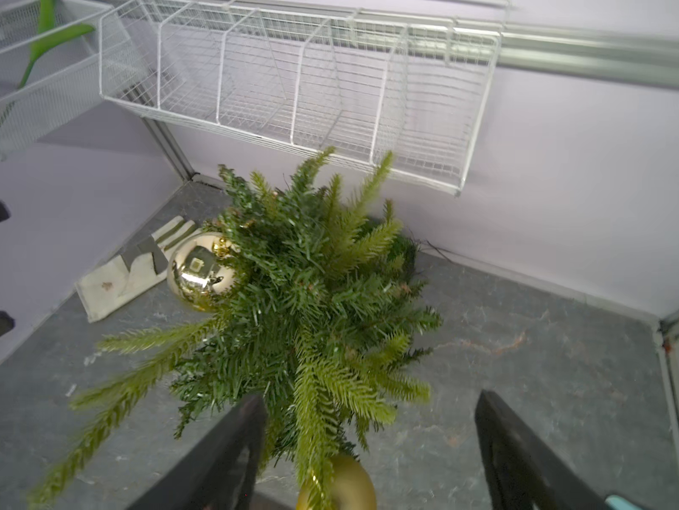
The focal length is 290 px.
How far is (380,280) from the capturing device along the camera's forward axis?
9.12 inches

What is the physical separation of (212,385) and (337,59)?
1.375ft

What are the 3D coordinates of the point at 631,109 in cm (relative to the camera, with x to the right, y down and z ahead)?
(34.0, -15.8, 29.4)

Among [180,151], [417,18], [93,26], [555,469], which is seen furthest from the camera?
[180,151]

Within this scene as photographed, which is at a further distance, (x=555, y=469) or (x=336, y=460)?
(x=336, y=460)

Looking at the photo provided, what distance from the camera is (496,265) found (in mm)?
578

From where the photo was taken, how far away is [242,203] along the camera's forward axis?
19.8cm

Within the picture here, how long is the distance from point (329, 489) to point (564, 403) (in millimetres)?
464

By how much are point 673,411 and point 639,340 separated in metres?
0.108

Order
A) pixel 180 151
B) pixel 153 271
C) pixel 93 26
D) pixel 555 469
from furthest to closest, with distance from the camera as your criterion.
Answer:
pixel 180 151
pixel 153 271
pixel 93 26
pixel 555 469

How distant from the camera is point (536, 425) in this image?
0.421 meters

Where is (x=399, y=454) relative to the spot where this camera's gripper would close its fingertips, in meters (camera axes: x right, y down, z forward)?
(0.082, 0.230, 0.333)

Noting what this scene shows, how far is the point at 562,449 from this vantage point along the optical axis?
0.402 meters

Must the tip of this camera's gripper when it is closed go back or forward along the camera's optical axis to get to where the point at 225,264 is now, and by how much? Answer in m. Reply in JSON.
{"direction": "forward", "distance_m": 0.111}

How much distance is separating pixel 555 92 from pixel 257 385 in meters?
0.449

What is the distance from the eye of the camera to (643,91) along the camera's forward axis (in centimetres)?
27.8

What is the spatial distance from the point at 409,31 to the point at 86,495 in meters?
0.740

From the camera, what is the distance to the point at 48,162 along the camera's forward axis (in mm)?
611

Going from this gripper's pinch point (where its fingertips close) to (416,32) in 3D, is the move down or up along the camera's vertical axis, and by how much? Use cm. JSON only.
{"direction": "up", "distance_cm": 30.3}

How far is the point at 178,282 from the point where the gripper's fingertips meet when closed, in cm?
17.4

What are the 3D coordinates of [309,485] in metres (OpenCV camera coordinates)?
(-0.017, 0.130, 0.180)

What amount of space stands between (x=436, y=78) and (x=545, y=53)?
0.130 meters

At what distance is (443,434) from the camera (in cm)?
43.4

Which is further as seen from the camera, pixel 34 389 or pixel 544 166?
pixel 34 389

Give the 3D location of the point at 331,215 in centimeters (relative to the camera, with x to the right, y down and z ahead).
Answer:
(-0.6, -3.4, 25.7)

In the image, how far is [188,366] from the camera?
186 millimetres

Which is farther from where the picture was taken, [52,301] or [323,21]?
[52,301]
